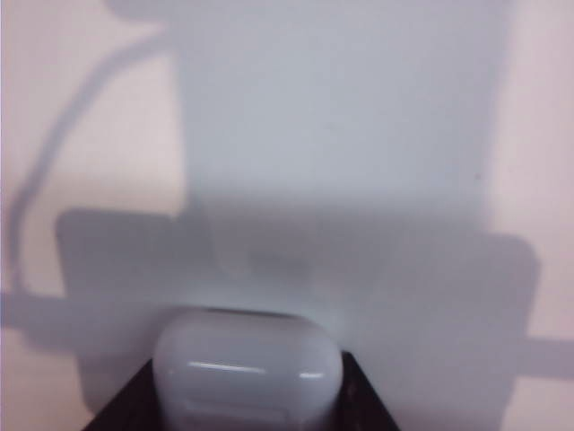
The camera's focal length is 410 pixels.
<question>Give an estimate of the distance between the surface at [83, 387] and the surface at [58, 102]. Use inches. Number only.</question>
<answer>3.1</answer>
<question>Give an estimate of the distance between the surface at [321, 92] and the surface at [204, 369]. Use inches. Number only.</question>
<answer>2.5</answer>
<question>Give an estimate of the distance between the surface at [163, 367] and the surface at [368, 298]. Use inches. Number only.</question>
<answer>1.9</answer>
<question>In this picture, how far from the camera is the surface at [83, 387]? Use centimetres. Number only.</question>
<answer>11.6</answer>
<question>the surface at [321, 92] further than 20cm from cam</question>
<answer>No</answer>
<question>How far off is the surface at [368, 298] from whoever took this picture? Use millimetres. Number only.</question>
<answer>99</answer>
